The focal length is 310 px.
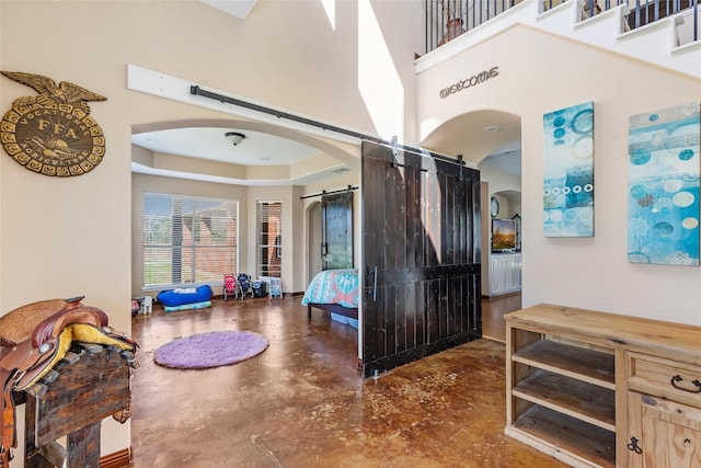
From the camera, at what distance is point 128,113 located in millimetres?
1970

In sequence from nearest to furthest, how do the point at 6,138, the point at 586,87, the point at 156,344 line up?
the point at 6,138 → the point at 586,87 → the point at 156,344

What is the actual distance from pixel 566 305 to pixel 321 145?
8.49 feet

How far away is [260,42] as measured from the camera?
2.59m

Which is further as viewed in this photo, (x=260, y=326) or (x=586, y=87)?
(x=260, y=326)

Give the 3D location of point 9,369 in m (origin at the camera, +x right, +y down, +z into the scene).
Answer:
(-1.20, 0.48, 1.08)

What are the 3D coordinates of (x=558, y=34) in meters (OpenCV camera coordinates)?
(1.77, -1.70, 2.62)

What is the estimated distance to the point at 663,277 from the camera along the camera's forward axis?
211cm

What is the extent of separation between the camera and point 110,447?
1.88 metres

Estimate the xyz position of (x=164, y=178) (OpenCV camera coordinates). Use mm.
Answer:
(-3909, -1176, 6473)

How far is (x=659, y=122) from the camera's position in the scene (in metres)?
2.11

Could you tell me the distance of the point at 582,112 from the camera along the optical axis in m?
2.45

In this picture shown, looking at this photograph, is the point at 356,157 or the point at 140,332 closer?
the point at 356,157

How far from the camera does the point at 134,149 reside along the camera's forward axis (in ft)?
17.4

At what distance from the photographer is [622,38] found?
7.39 feet

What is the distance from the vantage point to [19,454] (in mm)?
1677

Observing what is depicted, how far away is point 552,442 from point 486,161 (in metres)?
5.94

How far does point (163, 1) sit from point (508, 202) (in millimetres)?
8971

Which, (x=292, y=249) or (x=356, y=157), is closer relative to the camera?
(x=356, y=157)

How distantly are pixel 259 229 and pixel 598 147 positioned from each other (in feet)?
22.0

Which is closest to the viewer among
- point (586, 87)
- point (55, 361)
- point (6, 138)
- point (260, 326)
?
point (55, 361)

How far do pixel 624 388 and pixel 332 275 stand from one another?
367 centimetres

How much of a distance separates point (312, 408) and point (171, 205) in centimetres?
580
